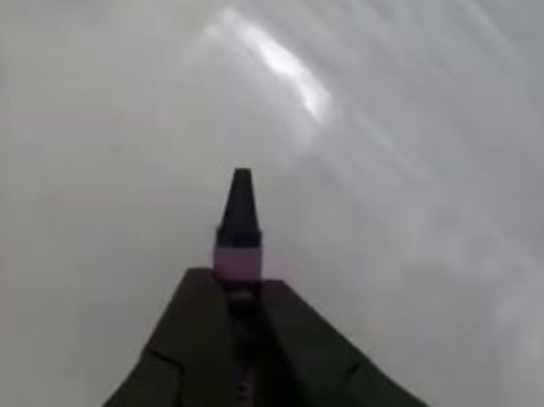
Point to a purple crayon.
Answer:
[236, 238]

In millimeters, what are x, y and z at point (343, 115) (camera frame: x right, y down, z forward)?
(15, -19, 138)

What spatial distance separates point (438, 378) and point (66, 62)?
0.105 meters

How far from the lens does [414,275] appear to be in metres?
0.139

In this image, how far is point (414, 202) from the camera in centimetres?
14.0

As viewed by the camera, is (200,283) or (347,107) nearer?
(200,283)

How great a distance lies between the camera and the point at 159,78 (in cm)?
13.6

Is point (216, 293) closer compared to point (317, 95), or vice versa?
point (216, 293)

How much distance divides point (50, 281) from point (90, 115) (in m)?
0.038

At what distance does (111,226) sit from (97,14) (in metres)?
0.047

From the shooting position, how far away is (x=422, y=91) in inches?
5.54

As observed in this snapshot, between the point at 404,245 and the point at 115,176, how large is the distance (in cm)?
6.3

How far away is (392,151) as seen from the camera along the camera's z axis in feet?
0.458

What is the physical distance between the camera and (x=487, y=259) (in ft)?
0.459

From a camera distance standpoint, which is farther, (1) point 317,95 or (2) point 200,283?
(1) point 317,95

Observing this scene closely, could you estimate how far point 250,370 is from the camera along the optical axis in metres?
0.086

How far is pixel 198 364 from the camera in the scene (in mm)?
71

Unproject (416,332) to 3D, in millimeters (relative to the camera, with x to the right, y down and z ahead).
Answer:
(30, 27, 138)
